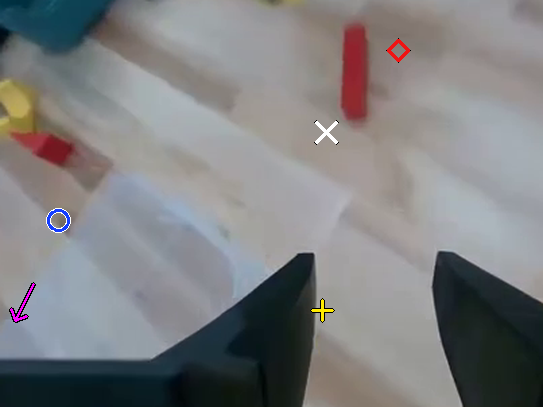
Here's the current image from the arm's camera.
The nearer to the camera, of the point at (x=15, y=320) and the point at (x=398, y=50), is the point at (x=398, y=50).
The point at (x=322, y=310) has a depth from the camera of 315mm.
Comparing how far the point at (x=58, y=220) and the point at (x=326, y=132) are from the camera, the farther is the point at (x=58, y=220).
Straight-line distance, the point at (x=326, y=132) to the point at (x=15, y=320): 342mm.
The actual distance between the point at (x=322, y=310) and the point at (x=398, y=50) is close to 221mm.
